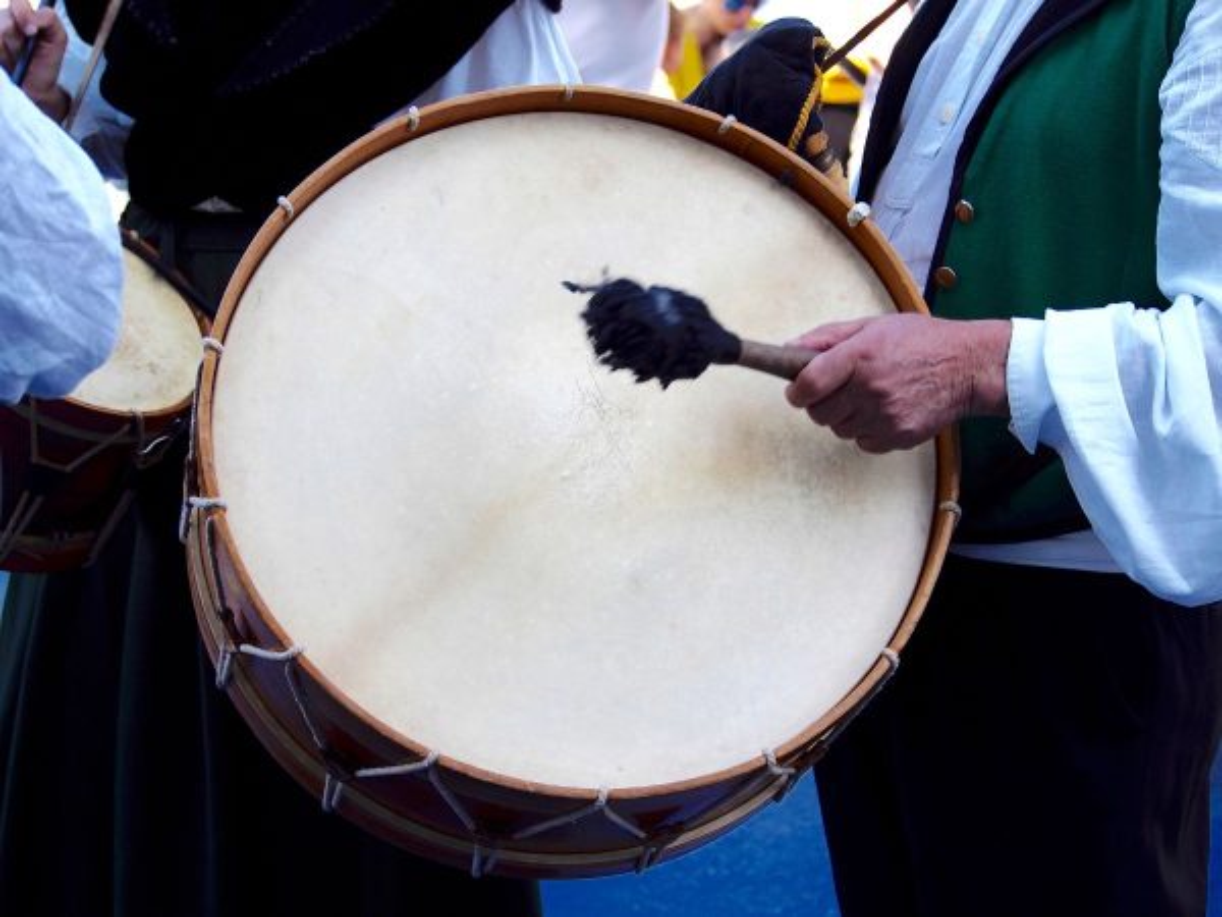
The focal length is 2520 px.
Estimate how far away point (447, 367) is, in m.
1.70
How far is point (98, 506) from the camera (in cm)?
207.0
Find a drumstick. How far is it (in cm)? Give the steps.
Position in the image: (671, 335)
Edges: (565, 286), (805, 365)
Span in the image = sqrt((805 - 565)^2 + (365 - 286)^2) = 253 px
True span: about 16.0 cm
Distance = focal length * true span / span in the image = 2520 * 16.0 / 253 = 159.4 cm
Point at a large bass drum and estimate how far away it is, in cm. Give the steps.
Position in the image: (548, 486)
Edges: (518, 94), (573, 871)
Span in the image = sqrt((573 - 518)^2 + (871 - 94)^2) = 779 px
True span: about 52.3 cm
Distance = focal length * true span / span in the image = 2520 * 52.3 / 779 = 169.2 cm
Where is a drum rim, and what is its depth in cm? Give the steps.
Position in the image: (693, 129)
Edges: (339, 153), (901, 642)
Span in the image = sqrt((901 - 339)^2 + (642 - 153)^2) = 745 px
True span: about 51.4 cm
Distance = focal length * true span / span in the image = 2520 * 51.4 / 745 = 173.9 cm
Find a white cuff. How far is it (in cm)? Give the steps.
Position in the image: (1027, 382)
Edges: (1025, 318), (1029, 451)
Span in the image = sqrt((1029 - 1025)^2 + (451 - 318)^2) = 133 px
True span: about 8.7 cm
Distance = focal length * true span / span in the image = 2520 * 8.7 / 133 = 164.8 cm
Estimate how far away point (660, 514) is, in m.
1.70
